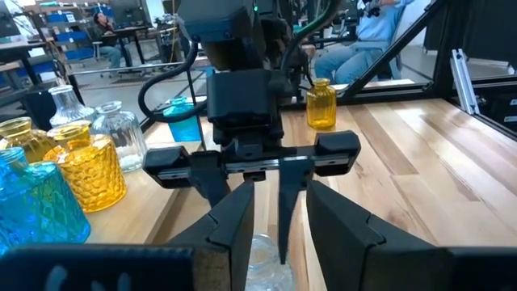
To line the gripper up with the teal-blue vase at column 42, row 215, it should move 21.2 cm left and 8.5 cm down.
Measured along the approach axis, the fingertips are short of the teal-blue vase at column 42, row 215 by 10.7 cm.
